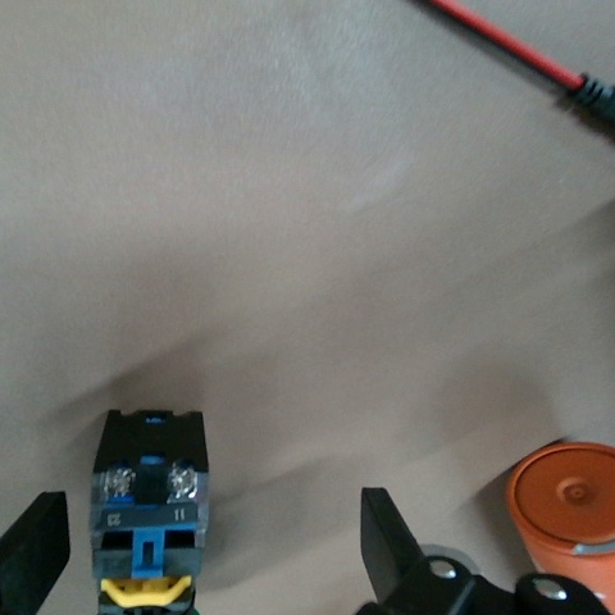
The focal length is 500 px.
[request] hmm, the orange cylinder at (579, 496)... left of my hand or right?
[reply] right
